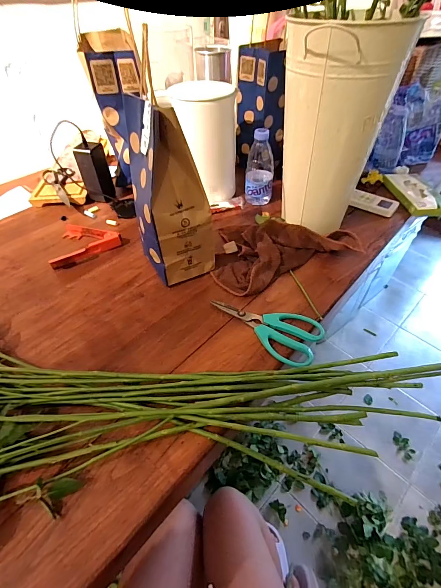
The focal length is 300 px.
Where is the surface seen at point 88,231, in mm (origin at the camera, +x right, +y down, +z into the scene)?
(-285, -134, 658)

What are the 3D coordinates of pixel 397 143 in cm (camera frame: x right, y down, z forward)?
(44.6, -37.9, 76.7)

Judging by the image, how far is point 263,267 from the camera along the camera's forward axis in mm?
537

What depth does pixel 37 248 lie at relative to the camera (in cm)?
63.9

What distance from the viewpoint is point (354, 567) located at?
2.731ft

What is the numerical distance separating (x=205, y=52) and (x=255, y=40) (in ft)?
0.61

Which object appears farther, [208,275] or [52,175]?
[52,175]

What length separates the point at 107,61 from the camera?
0.60m

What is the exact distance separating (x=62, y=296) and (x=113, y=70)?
46.2 centimetres

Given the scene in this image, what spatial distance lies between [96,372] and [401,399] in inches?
47.01

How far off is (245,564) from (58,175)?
942mm

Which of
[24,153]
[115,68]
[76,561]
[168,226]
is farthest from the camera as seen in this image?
[24,153]

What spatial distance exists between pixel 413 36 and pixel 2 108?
4.423ft

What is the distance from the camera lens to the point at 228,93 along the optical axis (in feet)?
2.01

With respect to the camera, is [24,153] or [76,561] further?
[24,153]

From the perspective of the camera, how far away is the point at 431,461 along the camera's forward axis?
1018mm

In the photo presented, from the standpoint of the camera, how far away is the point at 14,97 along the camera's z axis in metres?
1.14

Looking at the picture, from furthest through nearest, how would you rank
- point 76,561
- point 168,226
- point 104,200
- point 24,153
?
point 24,153 → point 104,200 → point 168,226 → point 76,561

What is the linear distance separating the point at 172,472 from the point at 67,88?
1429mm

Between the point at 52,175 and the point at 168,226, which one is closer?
the point at 168,226

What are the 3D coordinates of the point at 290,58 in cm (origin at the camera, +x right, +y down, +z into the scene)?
(10.9, -36.5, 47.2)

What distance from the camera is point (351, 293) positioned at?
130.3 centimetres

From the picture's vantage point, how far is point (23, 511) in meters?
0.32
